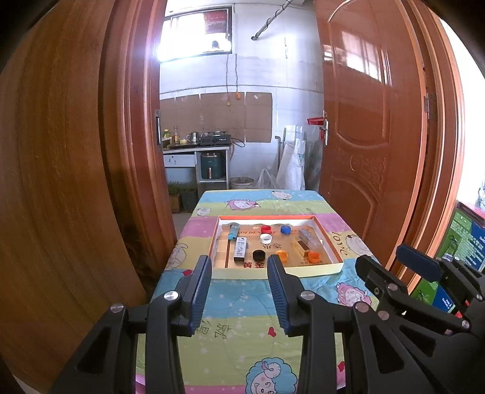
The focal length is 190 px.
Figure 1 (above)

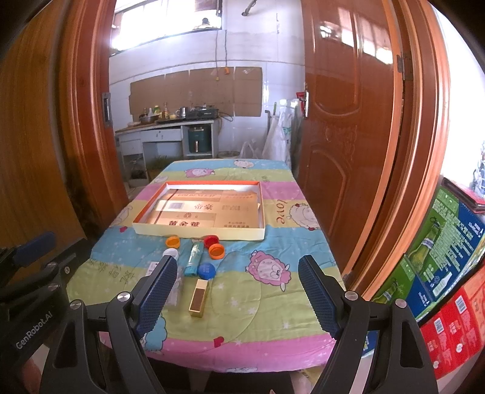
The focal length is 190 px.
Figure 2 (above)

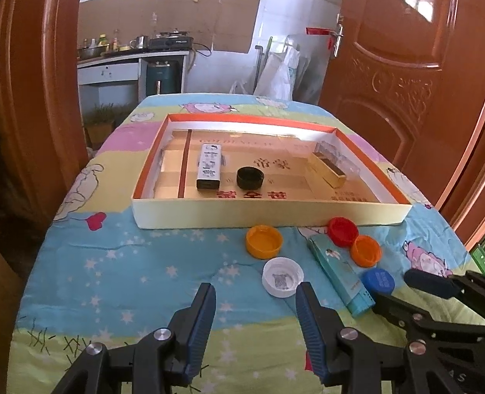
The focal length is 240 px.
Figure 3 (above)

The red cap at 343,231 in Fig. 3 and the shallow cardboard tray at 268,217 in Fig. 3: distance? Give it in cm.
7.5
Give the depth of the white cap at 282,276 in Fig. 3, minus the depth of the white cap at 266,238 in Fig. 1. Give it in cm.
-32.3
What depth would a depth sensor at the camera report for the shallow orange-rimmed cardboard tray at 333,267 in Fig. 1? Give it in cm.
35.2
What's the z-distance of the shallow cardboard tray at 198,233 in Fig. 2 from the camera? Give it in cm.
37.7
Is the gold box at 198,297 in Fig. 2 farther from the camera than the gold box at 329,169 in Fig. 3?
no
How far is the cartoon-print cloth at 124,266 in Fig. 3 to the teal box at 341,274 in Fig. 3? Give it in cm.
17.0
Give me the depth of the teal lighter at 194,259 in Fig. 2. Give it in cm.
32.1
